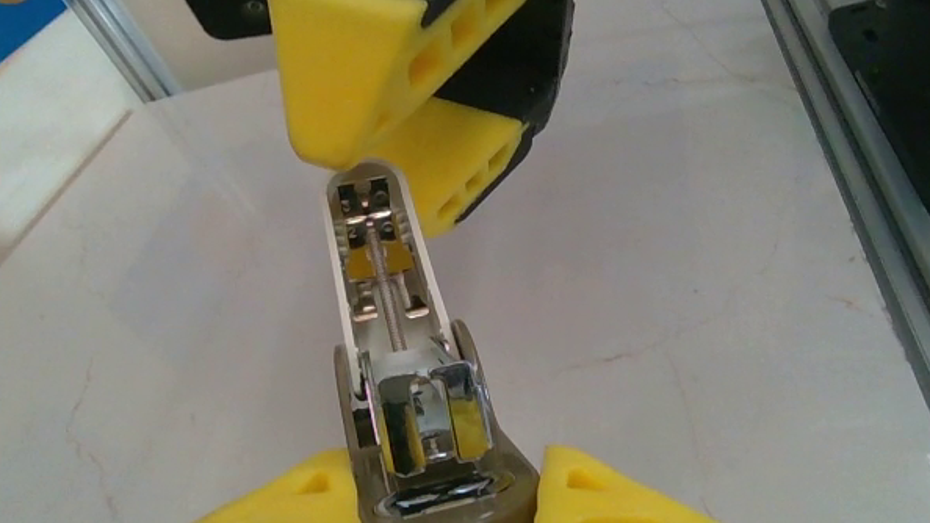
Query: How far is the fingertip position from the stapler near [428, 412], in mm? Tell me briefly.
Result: Roughly 14 mm.
